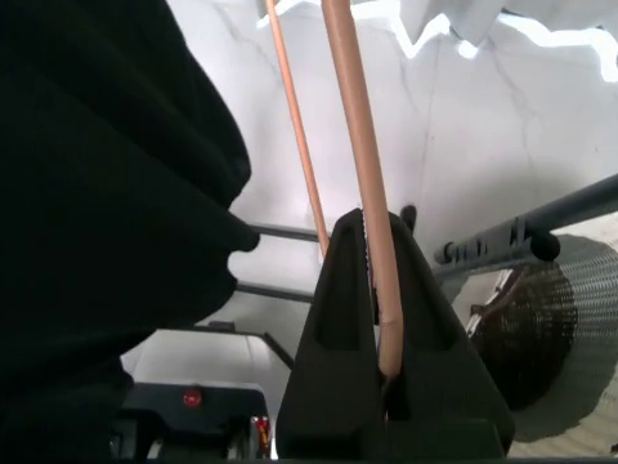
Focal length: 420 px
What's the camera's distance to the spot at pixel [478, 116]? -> The spot at pixel [478, 116] has a depth from the camera of 112.2 centimetres.
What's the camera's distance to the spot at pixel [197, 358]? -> The spot at pixel [197, 358] has a depth from the camera of 104.6 centimetres.
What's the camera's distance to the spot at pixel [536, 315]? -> The spot at pixel [536, 315] has a depth from the camera of 98.0 centimetres.
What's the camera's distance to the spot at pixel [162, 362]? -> The spot at pixel [162, 362] has a depth from the camera of 104.6 centimetres.
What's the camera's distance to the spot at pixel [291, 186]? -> The spot at pixel [291, 186] has a depth from the camera of 111.0 centimetres.
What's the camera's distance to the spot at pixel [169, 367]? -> The spot at pixel [169, 367] has a depth from the camera of 104.0 centimetres.
